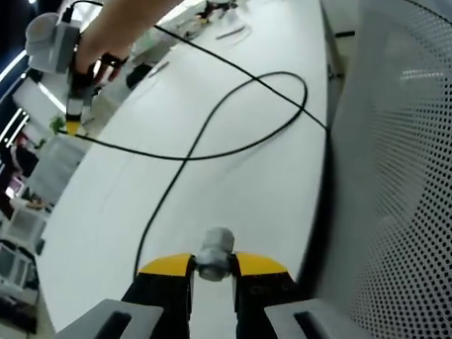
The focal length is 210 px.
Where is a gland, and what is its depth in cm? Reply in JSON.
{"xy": [216, 252], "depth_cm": 11.0}
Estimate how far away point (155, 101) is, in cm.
84.7
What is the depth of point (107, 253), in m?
0.42
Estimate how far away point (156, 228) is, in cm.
38.8
